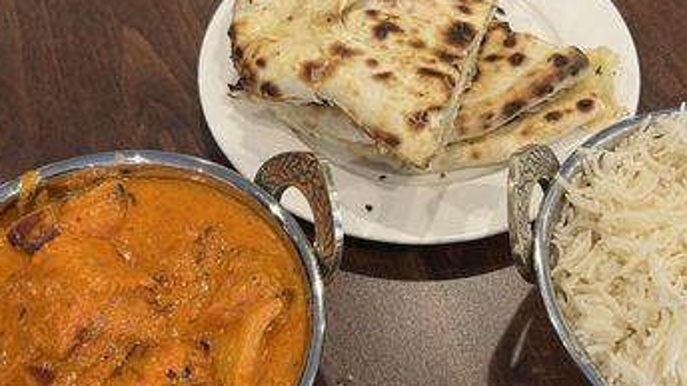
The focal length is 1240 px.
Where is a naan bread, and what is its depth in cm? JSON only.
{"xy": [482, 149], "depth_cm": 51.9}
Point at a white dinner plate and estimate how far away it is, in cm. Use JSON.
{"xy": [434, 195], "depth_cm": 50.1}
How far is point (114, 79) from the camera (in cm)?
55.2
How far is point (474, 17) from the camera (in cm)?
54.5
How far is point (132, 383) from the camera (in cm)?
40.6
